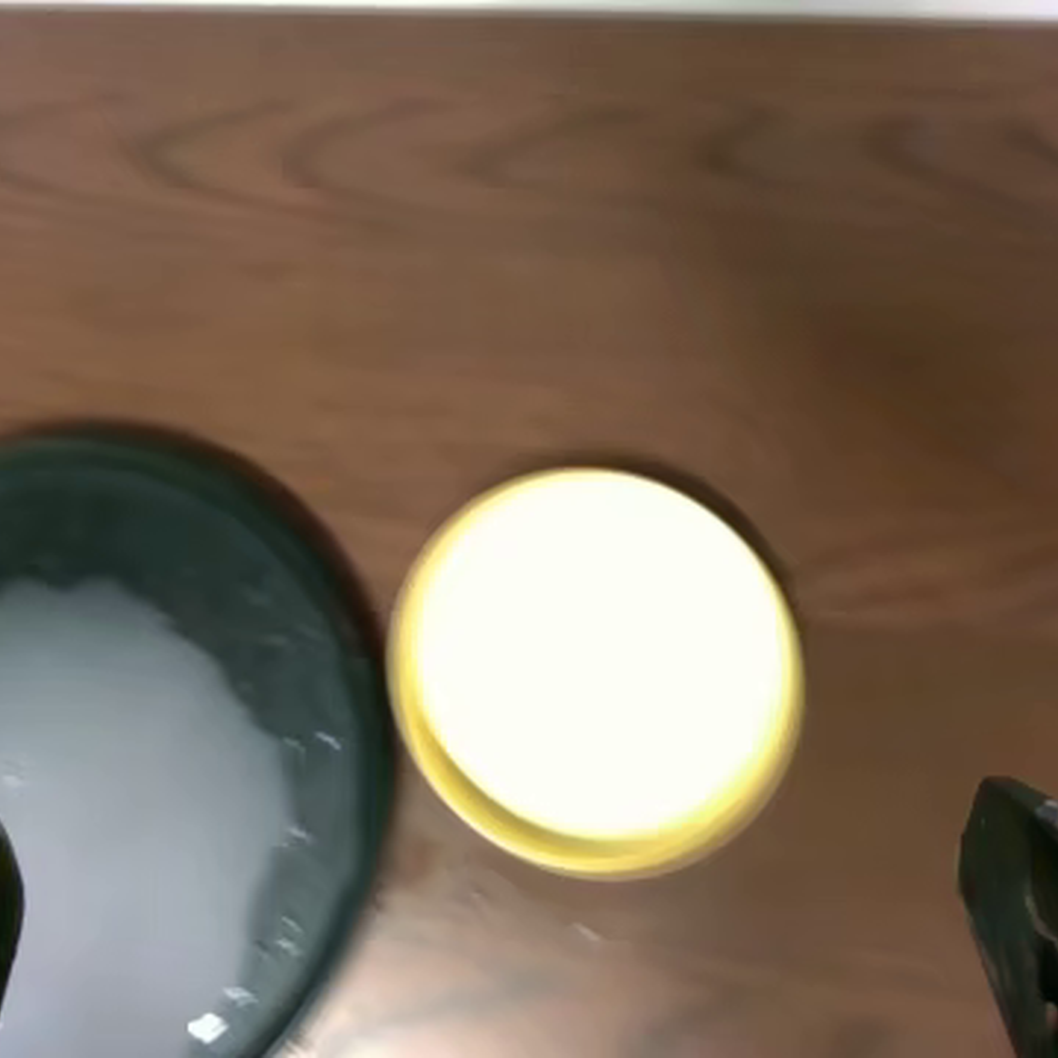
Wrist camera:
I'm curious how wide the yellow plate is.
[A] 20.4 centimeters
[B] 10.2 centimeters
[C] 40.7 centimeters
[A] 20.4 centimeters
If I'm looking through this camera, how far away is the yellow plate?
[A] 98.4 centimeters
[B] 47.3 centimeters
[B] 47.3 centimeters
